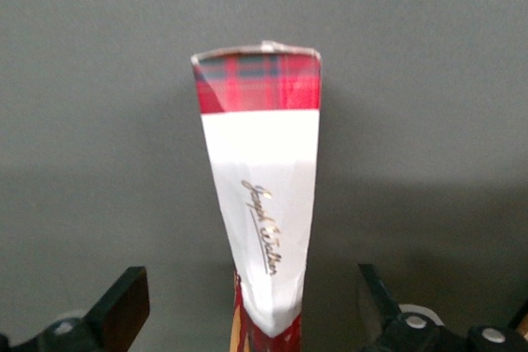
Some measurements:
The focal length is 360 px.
**Question:** Give me the range from the camera to the box at (262, 158).
**Answer:** 106 mm

**Question:** what sideways move puts the gripper in line with the box at (262, 158)?
**Answer:** right by 8 mm

**Question:** How much higher or lower than the tool line is the box at (262, 158), as seen by the wrist camera?
**Answer:** up by 60 mm

